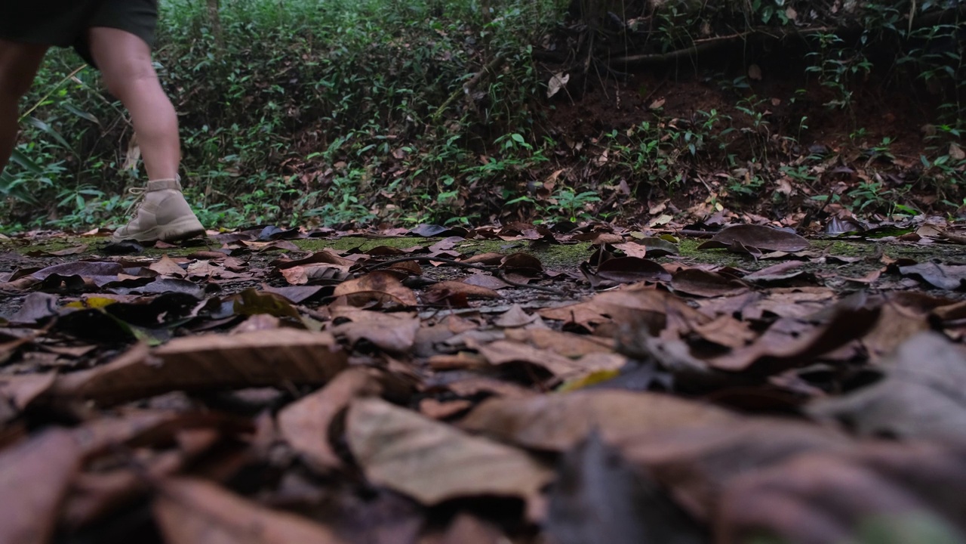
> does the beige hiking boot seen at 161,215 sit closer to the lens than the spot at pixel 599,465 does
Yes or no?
no
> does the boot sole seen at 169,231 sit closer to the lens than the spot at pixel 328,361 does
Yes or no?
no
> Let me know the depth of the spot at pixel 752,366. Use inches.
31.1 in
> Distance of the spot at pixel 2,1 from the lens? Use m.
1.921 m
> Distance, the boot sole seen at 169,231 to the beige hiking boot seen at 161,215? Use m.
0.056 m
